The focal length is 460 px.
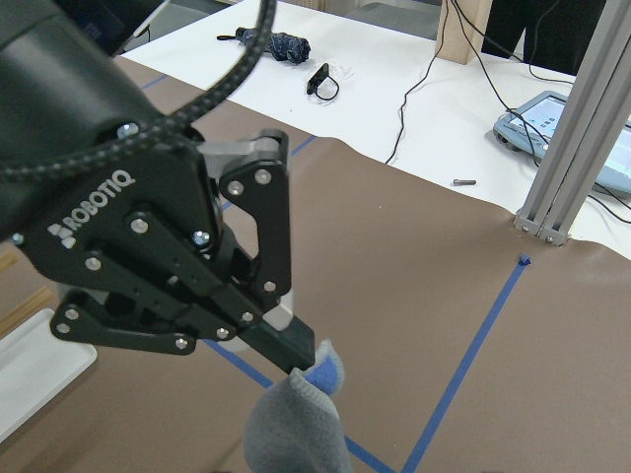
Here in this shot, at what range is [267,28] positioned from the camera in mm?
154

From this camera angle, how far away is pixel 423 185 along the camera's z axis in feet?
2.32

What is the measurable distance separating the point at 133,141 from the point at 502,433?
1.463 ft

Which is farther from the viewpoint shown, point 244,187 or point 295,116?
point 295,116

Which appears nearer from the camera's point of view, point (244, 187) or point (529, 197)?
point (244, 187)

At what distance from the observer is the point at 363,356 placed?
0.51 metres

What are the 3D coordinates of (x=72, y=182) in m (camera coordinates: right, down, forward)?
(-0.081, -0.017, 0.152)

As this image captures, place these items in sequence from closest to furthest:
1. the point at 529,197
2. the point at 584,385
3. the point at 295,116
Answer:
the point at 584,385
the point at 529,197
the point at 295,116

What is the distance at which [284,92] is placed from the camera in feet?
3.71

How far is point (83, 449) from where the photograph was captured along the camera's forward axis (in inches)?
17.62

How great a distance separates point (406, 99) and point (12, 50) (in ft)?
3.40

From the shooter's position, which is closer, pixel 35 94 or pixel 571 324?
pixel 35 94

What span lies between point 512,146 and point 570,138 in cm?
45.5

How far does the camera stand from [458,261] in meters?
0.60

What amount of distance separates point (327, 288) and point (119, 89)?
0.45m

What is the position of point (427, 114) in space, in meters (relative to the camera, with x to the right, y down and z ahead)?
(0.252, -0.274, 1.039)

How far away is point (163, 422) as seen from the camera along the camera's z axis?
1.521 feet

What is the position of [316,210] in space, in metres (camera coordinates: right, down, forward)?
(0.000, -0.037, 0.675)

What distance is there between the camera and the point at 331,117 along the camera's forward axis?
3.416ft

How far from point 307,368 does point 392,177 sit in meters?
0.53

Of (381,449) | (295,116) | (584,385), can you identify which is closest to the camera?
(381,449)

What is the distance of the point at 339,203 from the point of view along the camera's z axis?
2.242ft

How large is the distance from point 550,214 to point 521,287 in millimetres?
105
